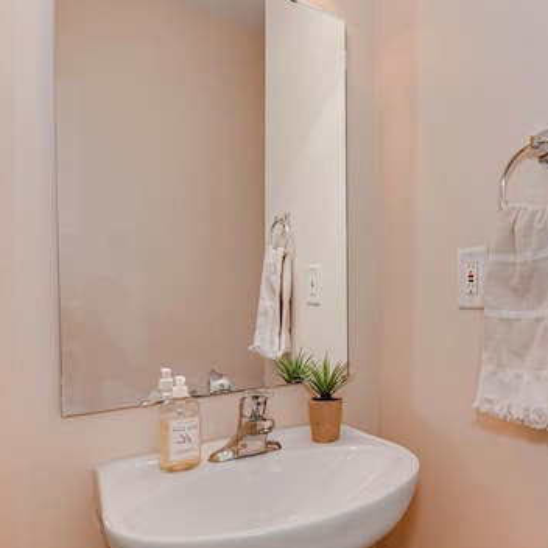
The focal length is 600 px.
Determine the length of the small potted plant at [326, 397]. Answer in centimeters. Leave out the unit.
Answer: 17.8
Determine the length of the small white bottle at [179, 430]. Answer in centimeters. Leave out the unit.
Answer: 16.0
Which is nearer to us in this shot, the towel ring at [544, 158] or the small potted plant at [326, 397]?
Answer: towel ring
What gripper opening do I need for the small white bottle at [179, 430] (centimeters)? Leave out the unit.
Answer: 6.8
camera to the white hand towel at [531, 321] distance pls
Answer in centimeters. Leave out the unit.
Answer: 103.0
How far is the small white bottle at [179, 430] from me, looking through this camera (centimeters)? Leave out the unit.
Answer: 100.9
